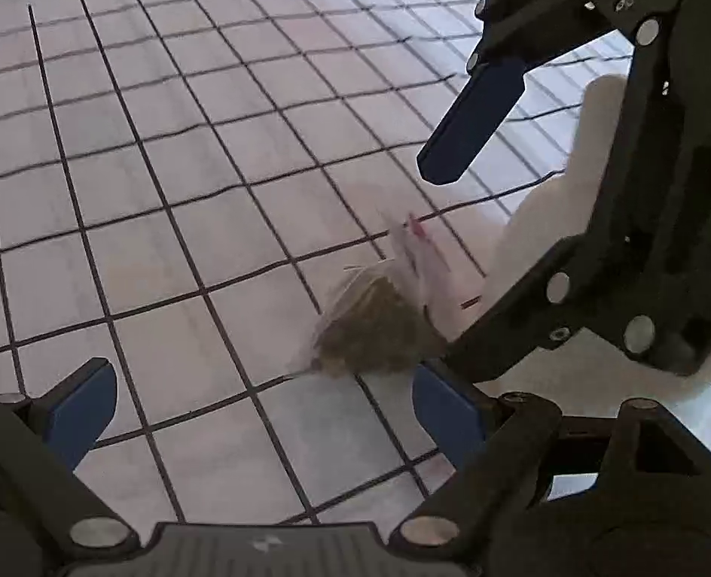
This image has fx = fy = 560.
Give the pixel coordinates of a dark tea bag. <373, 332>
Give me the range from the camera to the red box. not in view
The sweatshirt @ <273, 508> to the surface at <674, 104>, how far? sweatshirt not visible
